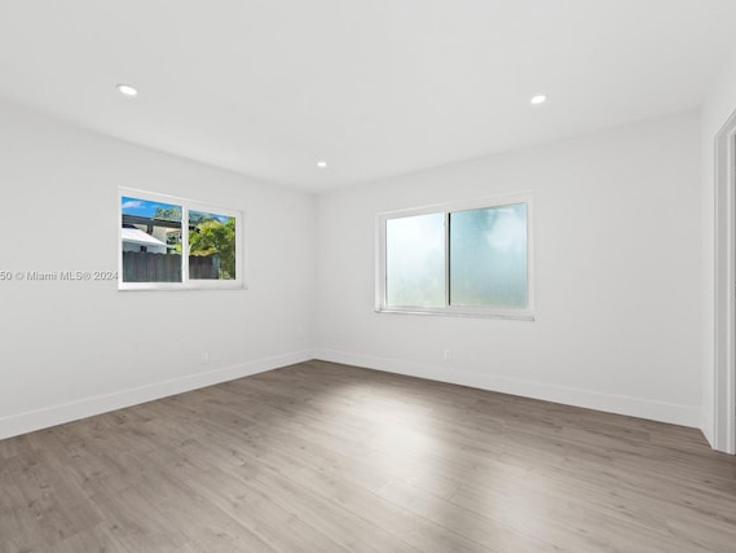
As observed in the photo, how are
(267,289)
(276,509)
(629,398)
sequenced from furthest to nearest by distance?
(267,289) → (629,398) → (276,509)

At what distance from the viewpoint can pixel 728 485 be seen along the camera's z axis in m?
2.10

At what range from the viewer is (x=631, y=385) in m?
3.19

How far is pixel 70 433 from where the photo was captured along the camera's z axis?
288 centimetres

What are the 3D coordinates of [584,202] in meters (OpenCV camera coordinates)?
(2.10, -0.72, 3.43)

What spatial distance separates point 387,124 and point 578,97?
154 centimetres

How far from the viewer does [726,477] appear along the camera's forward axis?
218 centimetres

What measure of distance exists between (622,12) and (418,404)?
3262mm

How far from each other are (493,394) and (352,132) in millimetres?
3093

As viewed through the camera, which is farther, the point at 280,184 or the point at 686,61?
the point at 280,184

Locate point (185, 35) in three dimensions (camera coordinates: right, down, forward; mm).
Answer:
(-1057, -1395, 2029)

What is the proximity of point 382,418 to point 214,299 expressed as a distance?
2537 millimetres

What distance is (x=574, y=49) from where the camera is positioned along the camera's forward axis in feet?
7.14

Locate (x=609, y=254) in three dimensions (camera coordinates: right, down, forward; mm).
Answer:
(2260, -205, 3292)

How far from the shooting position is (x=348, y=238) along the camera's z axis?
17.4 feet

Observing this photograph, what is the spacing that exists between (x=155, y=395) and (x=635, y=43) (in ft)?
16.3

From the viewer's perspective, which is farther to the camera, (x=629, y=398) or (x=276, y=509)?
(x=629, y=398)

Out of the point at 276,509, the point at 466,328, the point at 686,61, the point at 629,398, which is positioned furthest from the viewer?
the point at 466,328

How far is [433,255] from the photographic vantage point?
465 cm

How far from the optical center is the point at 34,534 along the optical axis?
1.73 m

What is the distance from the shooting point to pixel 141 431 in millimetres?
2900

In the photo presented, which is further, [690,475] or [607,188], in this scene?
[607,188]

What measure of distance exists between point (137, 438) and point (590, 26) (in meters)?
4.16
